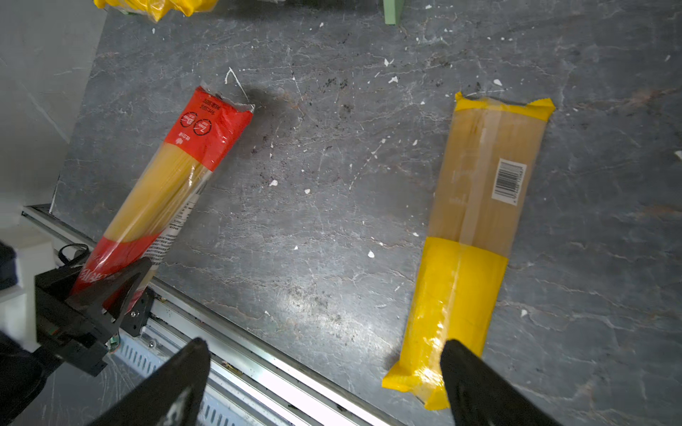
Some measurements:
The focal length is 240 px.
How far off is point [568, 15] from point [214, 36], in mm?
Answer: 463 mm
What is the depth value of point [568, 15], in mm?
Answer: 247 mm
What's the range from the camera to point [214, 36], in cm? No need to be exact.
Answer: 39 cm
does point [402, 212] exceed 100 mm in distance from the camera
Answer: Yes
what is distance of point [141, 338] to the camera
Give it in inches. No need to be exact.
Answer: 15 in
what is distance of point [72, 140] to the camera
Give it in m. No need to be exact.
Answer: 0.48 m
